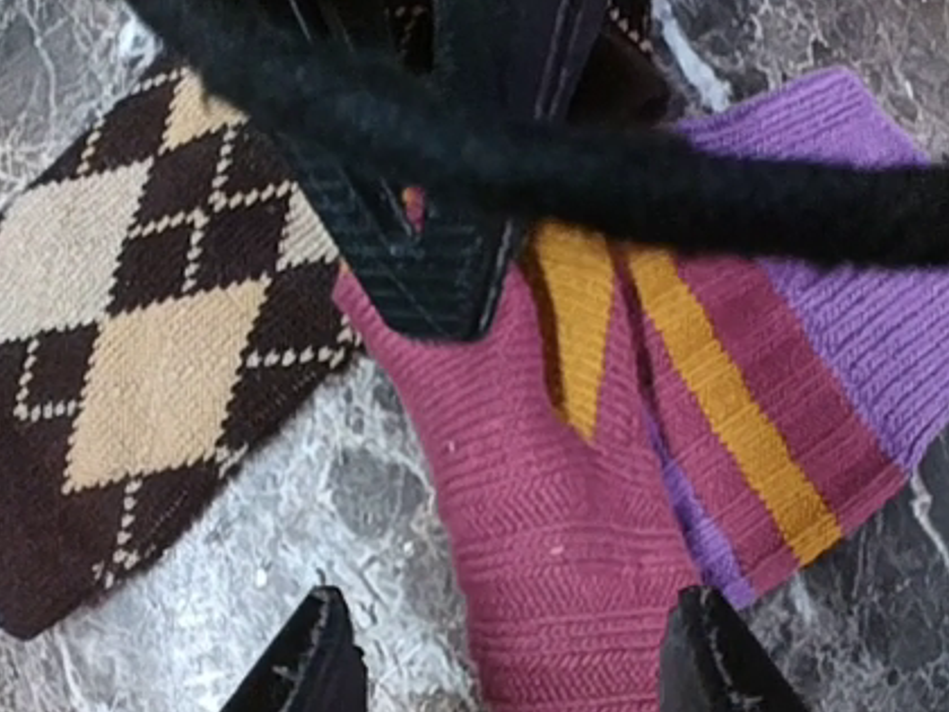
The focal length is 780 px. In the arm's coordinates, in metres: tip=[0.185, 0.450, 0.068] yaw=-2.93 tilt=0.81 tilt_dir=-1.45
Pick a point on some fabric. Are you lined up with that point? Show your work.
Fabric: pixel (665, 423)
Spot straight below the gripper: (503, 596)
Error right in the image ≈ 0.028 m
Error up in the image ≈ 0.027 m
Image right, in the arm's axes = (cos(yaw), sin(yaw)) = (cos(-2.93), sin(-2.93)) = (-0.978, -0.210)
Image up, in the arm's axes = (-sin(yaw), cos(yaw)) = (0.210, -0.978)
Move = error right * image right + error up * image up = 0.028 * (-0.978, -0.210) + 0.027 * (0.210, -0.978) = (-0.022, -0.032) m
Goal = tip + move = (0.185, 0.450) + (-0.022, -0.032) = (0.163, 0.418) m
Distance to move = sqrt((-0.022)^2 + (-0.032)^2) = 0.039 m
Lined up (within 0.02 m)? 0.039 >= 0.02, so no
